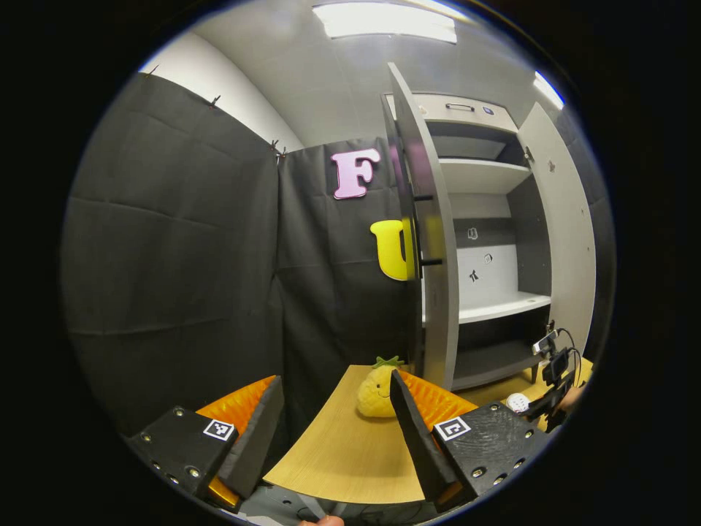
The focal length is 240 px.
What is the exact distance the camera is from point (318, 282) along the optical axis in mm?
1107

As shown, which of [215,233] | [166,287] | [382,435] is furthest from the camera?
[215,233]

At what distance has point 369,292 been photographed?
1068mm

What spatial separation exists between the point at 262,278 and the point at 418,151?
99.3cm

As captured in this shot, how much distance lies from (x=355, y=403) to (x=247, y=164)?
1341mm

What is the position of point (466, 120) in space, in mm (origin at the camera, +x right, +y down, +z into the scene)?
(379, -514, 539)

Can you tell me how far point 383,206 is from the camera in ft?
3.607

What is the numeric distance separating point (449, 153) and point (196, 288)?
115.2 centimetres

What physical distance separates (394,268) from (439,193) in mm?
749

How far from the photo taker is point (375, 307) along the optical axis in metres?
1.058

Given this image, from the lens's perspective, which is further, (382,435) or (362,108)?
(362,108)

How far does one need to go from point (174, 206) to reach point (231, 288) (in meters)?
0.476

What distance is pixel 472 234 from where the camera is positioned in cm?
74.2

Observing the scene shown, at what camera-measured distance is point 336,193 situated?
3.741 ft

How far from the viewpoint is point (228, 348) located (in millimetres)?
860

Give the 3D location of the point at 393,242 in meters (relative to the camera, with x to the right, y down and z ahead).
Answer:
(0.193, -0.103, 1.033)

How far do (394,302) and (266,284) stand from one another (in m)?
0.641

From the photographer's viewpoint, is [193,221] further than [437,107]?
Yes

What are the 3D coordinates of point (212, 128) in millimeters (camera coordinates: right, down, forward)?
(-665, -770, 819)

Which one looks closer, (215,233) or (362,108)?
(215,233)

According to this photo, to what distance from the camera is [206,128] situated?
78.0cm

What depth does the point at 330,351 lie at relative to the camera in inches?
42.23

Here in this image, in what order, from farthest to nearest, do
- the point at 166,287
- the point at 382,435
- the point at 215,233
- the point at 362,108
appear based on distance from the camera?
the point at 362,108
the point at 215,233
the point at 166,287
the point at 382,435
